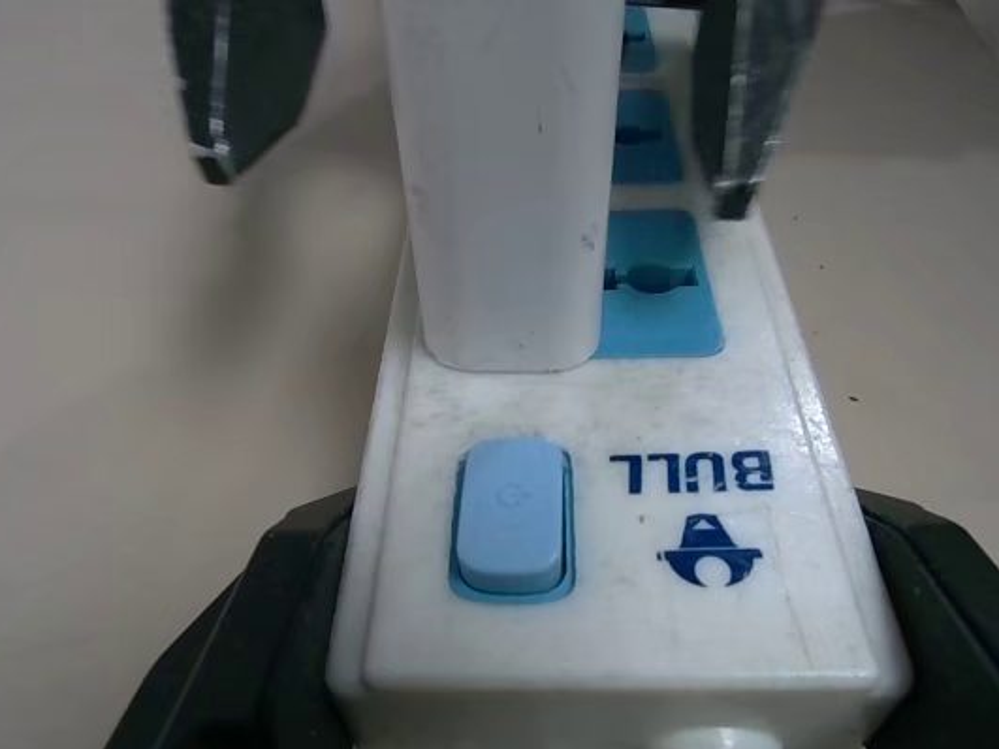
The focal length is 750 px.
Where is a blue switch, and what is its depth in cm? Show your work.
Pixel: (508, 544)
Opposite edges: (458, 517), (565, 517)
Size in the image = 565 − 458 = 107 px
Actual size ≈ 1.1 cm
Depth = focal length × actual size / size in the image = 750 × 1.1 / 107 = 7.7 cm
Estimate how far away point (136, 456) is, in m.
0.13
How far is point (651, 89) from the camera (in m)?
0.14
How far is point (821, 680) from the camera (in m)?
0.07
